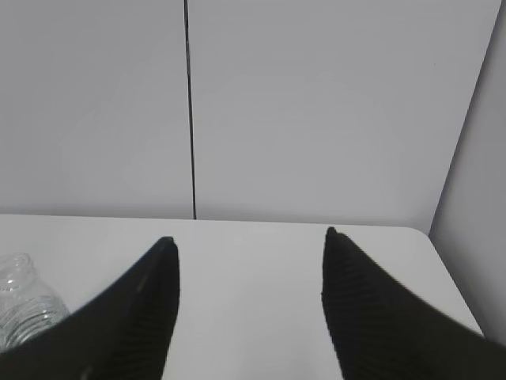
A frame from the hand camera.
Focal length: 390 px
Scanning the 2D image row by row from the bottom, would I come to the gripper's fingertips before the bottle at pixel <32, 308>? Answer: No
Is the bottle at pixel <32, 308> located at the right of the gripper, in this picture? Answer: No
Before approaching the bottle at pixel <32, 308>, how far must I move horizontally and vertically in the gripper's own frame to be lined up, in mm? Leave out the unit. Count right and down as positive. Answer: -207, 199
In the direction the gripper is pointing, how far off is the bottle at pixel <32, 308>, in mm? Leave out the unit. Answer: 196
